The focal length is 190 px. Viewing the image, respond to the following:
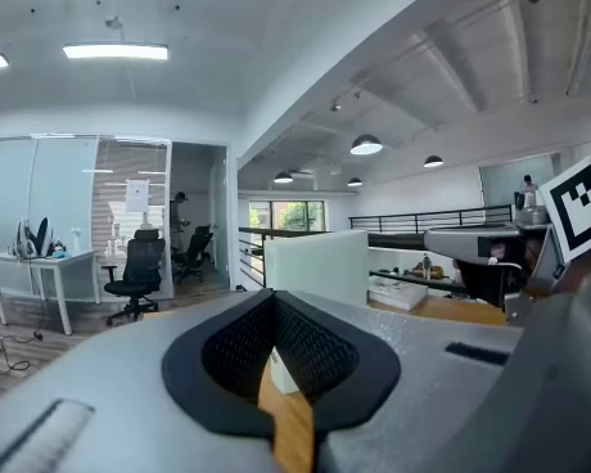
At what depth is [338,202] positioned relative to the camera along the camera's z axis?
7401 mm

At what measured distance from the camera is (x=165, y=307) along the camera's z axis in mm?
2175

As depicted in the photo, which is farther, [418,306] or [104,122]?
[104,122]

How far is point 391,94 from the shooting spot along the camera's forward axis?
3.217 metres

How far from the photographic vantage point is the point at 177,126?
226.6cm

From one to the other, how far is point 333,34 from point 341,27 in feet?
0.282

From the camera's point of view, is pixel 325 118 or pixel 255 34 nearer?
pixel 255 34

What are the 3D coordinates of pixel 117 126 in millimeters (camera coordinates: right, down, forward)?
(-2512, -1446, 1779)

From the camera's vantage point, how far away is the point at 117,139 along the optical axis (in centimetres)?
183.6

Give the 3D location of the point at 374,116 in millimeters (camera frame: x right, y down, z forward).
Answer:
(2024, -2853, 4044)

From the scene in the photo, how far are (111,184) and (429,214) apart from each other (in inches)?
305.76

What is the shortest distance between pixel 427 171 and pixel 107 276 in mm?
8020

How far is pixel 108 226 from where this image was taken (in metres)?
1.942

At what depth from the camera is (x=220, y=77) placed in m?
2.419

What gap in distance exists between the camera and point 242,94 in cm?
265.5

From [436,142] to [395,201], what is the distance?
2.422 meters

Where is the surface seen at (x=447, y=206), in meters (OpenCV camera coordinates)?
(4.710, -0.733, 5.223)

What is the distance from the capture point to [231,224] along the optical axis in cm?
291.0

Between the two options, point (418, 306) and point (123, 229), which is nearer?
point (418, 306)

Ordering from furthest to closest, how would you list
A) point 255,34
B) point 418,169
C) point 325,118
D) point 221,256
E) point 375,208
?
point 375,208, point 418,169, point 325,118, point 221,256, point 255,34

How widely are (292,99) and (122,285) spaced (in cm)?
253.7

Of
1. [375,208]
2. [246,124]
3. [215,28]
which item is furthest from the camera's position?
[375,208]

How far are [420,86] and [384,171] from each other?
3545 mm
